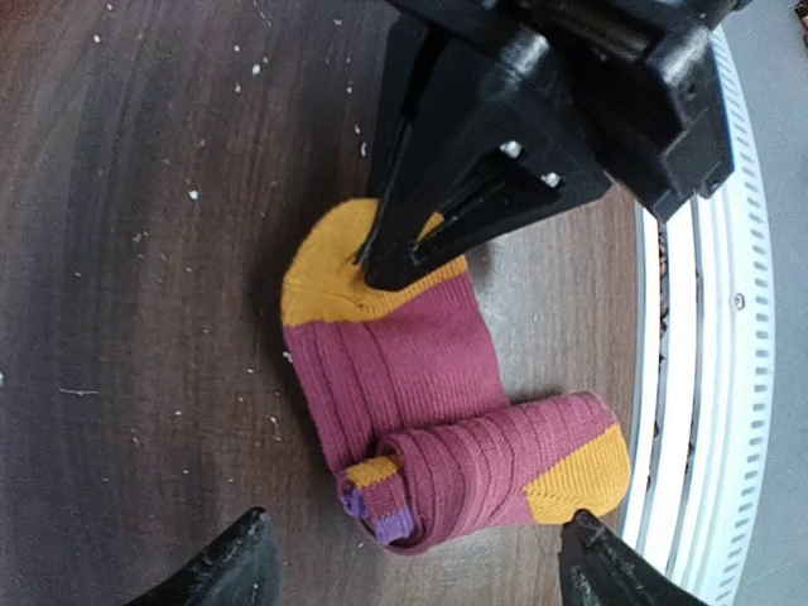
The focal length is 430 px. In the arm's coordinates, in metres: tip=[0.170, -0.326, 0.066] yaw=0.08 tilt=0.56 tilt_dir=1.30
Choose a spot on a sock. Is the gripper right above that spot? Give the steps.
Sock: at (433, 457)
Spot straight below the gripper: (400, 500)
Error right in the image ≈ 0.010 m
Error up in the image ≈ 0.012 m
Image right, in the arm's axes = (cos(yaw), sin(yaw)) = (cos(0.08), sin(0.08)) = (0.997, 0.080)
Image up, in the arm's axes = (-sin(yaw), cos(yaw)) = (-0.080, 0.997)
Move = error right · image right + error up · image up = 0.010 · (0.997, 0.080) + 0.012 · (-0.080, 0.997) = (0.009, 0.013) m
New position = tip + move = (0.170, -0.326) + (0.009, 0.013) = (0.179, -0.313) m
Distance to move = √(0.009² + 0.013²) = 0.016 m
Lined up (within 0.02 m)? 0.016 < 0.02, so yes
